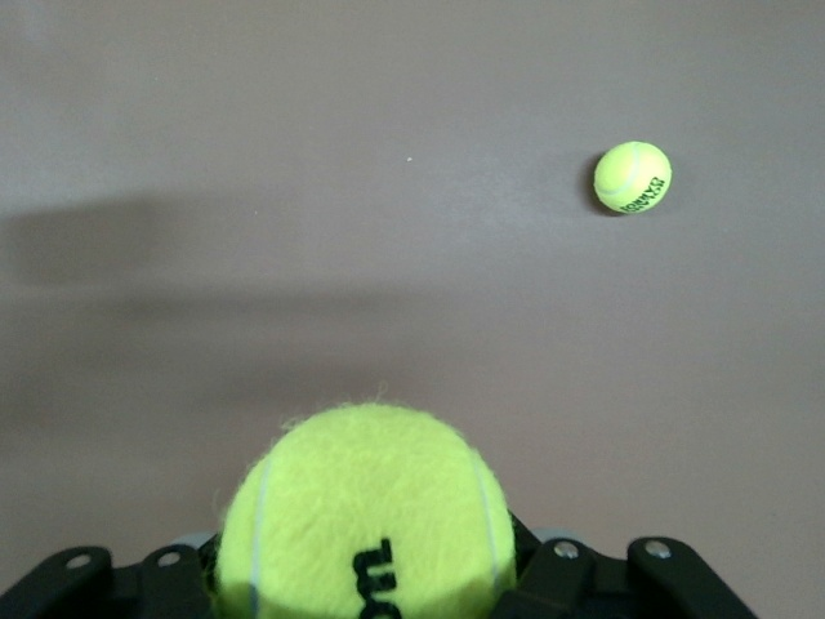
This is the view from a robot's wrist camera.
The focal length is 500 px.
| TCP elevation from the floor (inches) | 15.0 |
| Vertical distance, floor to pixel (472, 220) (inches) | 0.0 |
